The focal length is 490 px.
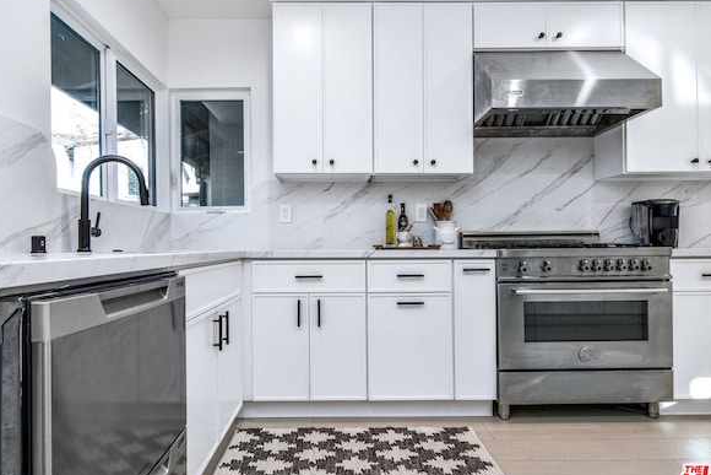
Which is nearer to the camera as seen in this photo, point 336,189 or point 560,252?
point 560,252

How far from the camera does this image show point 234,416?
7.74 ft

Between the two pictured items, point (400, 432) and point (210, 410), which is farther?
point (400, 432)

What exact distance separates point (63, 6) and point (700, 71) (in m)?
3.39

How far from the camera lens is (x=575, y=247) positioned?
2.85m

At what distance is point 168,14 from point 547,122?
2.50m

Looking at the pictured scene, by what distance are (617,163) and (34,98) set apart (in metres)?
3.03

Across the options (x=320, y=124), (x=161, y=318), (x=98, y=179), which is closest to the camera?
(x=161, y=318)

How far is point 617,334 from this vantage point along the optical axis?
2.65m

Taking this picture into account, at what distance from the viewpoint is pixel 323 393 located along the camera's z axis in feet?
8.64

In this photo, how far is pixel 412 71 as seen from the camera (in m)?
2.90

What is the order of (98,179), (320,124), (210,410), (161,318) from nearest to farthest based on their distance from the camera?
(161,318), (210,410), (98,179), (320,124)

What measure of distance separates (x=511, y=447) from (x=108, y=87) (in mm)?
2656

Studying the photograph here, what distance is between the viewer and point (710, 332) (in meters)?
2.70

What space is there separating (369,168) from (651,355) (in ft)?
6.07

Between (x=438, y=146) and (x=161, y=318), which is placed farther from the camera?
(x=438, y=146)

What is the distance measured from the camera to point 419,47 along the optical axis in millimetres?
2906

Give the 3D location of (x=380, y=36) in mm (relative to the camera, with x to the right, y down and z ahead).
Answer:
(147, -1183, 2898)

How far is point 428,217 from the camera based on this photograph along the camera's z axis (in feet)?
10.6

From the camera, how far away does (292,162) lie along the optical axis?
289 cm

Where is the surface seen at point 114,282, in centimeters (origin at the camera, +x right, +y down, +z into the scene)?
(-52, 10, 105)

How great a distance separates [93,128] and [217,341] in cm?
121

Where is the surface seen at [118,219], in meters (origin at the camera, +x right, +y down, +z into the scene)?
(-1.18, -0.09, 2.40)
